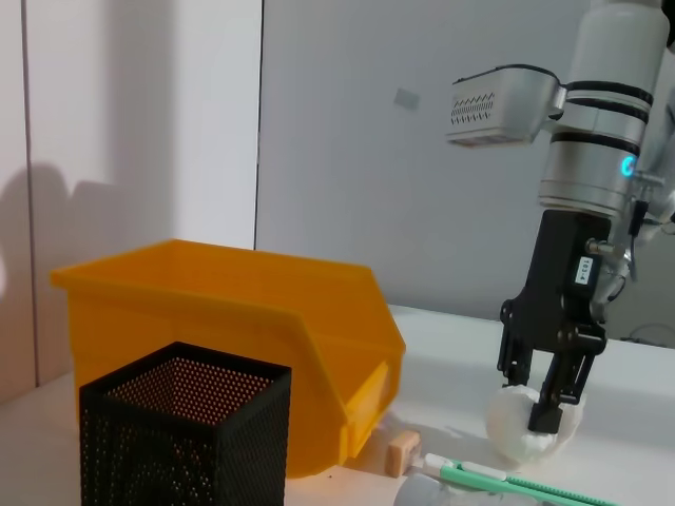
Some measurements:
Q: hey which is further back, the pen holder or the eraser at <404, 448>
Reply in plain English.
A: Between the pen holder and the eraser at <404, 448>, the one lying at greater depth is the eraser.
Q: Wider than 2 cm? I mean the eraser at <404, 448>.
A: Yes
